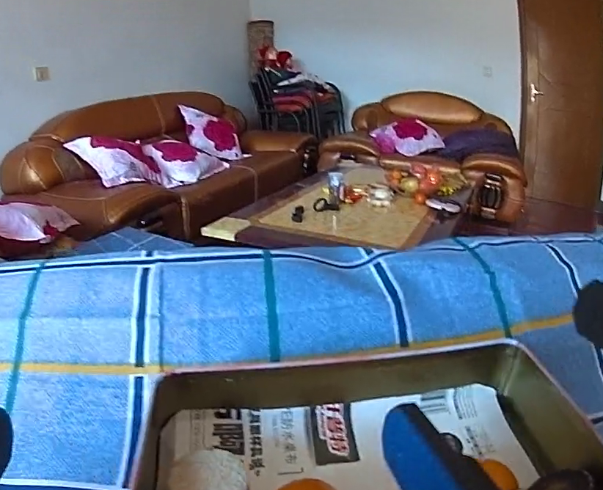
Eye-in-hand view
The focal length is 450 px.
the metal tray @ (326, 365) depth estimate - 216 mm
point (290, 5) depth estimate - 4040 mm
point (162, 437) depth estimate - 202 mm
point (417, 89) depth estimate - 3901 mm
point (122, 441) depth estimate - 206 mm
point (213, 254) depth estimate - 296 mm
